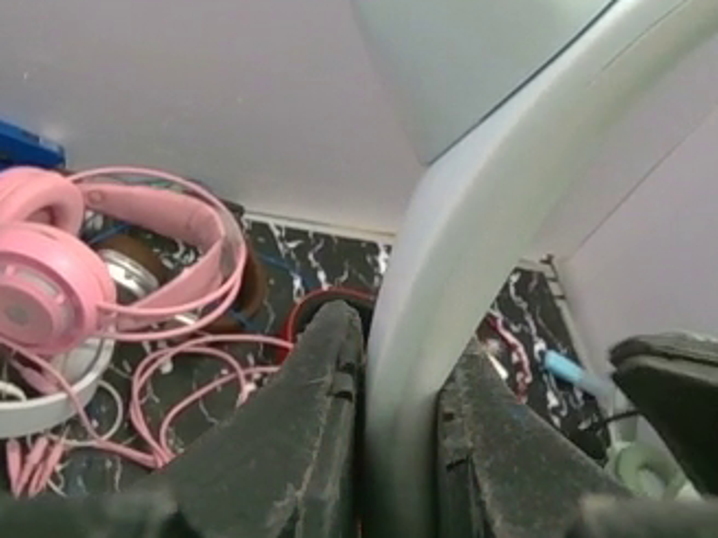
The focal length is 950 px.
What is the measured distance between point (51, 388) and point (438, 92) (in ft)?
2.22

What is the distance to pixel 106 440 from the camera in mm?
770

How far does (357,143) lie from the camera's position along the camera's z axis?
39.59 inches

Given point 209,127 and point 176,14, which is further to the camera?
point 209,127

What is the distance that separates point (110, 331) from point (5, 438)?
102 millimetres

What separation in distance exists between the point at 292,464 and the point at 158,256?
0.74 metres

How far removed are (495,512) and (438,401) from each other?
34 millimetres

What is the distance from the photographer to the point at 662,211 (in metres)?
1.14

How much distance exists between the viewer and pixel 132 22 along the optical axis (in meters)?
0.83

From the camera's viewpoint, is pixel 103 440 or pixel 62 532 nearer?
pixel 62 532

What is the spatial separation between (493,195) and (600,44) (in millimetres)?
19

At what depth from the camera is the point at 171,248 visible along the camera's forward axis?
0.82m

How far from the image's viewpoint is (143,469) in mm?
775

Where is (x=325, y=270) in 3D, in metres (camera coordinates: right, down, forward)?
(-0.035, 0.000, 1.024)

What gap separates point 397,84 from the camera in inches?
4.36

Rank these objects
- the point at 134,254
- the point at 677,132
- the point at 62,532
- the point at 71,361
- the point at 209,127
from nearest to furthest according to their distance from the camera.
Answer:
1. the point at 62,532
2. the point at 71,361
3. the point at 134,254
4. the point at 209,127
5. the point at 677,132

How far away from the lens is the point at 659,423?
29.7 cm

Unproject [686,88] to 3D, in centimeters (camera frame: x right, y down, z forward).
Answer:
(38.2, -21.1, 107.4)

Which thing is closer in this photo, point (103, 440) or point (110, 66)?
point (103, 440)

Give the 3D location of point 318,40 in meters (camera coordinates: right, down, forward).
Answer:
(-0.037, -0.217, 0.892)

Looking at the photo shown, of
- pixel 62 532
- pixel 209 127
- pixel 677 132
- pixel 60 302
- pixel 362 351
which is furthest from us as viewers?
pixel 677 132

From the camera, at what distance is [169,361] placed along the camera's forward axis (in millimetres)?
850

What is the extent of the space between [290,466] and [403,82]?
46mm
